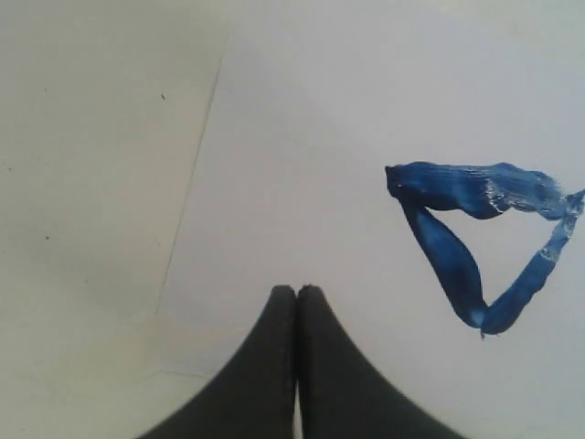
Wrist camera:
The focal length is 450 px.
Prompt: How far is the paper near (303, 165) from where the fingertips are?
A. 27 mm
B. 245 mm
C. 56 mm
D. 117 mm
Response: D

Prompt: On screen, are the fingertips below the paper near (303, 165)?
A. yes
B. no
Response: A

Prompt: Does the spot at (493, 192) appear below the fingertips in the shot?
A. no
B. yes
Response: A

